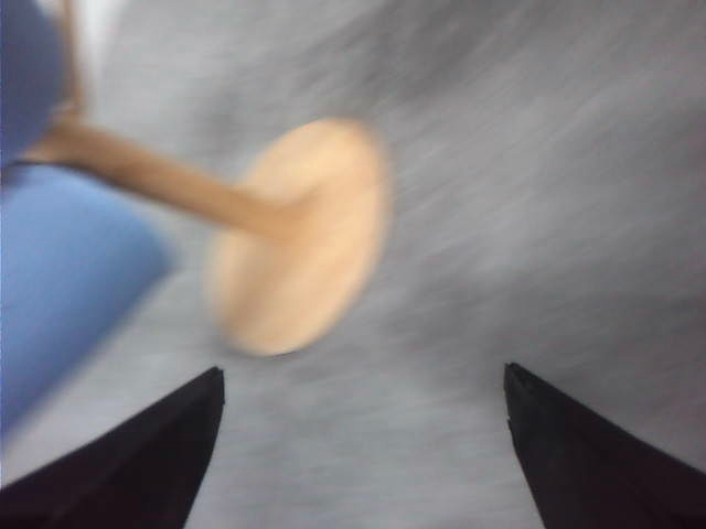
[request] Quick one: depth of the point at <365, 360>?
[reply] Somewhere near 260 mm.
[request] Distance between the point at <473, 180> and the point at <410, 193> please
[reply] Approximately 39 mm.
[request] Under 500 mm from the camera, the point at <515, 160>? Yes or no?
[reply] Yes
